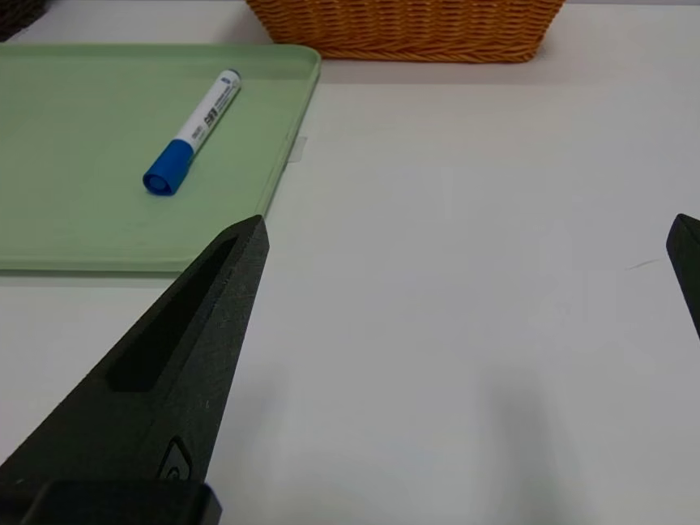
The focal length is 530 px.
In this picture, how far from the camera is the surface at column 354, row 10 (meters)?
Answer: 0.411
Please tell me whether the surface at column 622, row 208 or the surface at column 216, row 125 is farther from the camera.
Answer: surface at column 216, row 125
What's the front-to-back distance from the surface at column 236, row 324 to the surface at column 5, row 419, relative to the camera (meters)?
Answer: 0.118
How far does the surface at column 5, row 419 sit from the surface at column 236, row 324 (meters)?
Answer: 0.169
What is the distance between the camera and the surface at column 442, row 107 (meters)?
Answer: 0.385
Quick check: how far is the surface at column 622, row 208 from the surface at column 216, row 125 (meters)?
Answer: 0.275
Give me the range from the camera to the surface at column 575, row 70. Measure in meters.
Answer: 0.416
